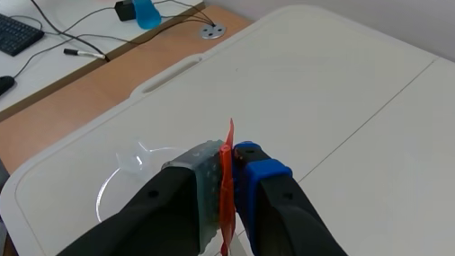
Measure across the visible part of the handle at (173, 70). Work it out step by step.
True size ≈ 13.0 cm
Edge pixels: (130, 97), (200, 54)
Size in the image = √((200 − 130)² + (97 − 54)²) = 82 px
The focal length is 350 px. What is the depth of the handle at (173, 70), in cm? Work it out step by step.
Depth = focal length × true size ÷ size in the image = 350 × 13.0 ÷ 82 = 55.5 cm
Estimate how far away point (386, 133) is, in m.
0.412
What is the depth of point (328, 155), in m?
0.401
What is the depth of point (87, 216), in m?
0.382
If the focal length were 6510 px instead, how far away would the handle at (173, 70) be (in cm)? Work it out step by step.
Depth = focal length × true size ÷ size in the image = 6510 × 13.0 ÷ 82 = 1032.1 cm
